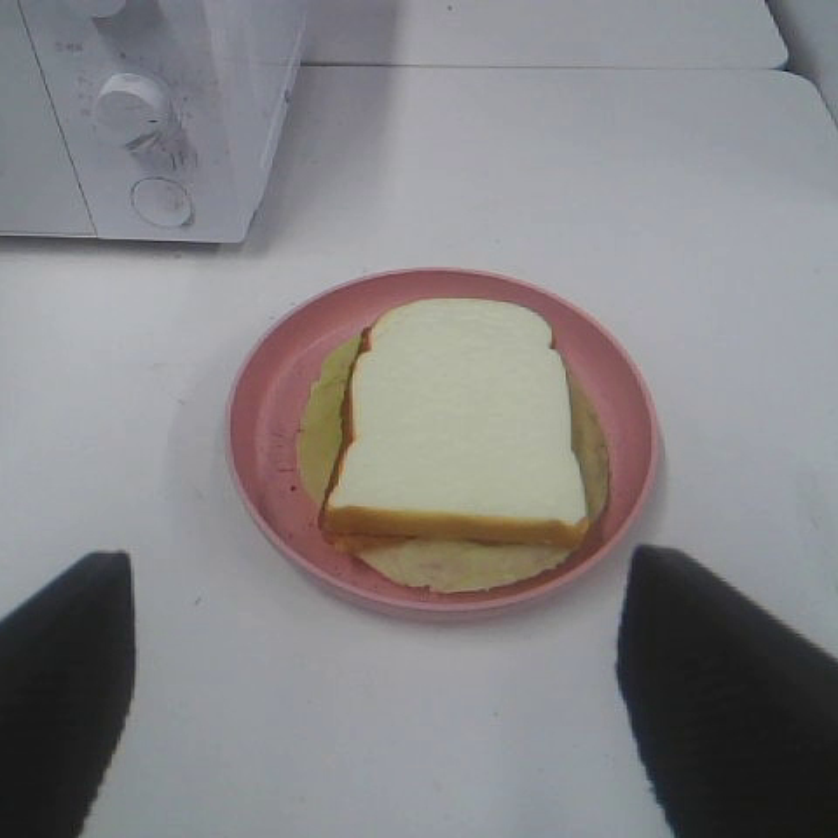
can u tell if the pink plate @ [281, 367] is left or right of gripper
Answer in a sentence.

The side of the gripper that the pink plate is on is the left.

Forward distance along the tool axis, fingertips to the pink plate? Answer in a sentence.

Depth-wise, along the approach, the pink plate lies in front of the fingers by 341 mm.

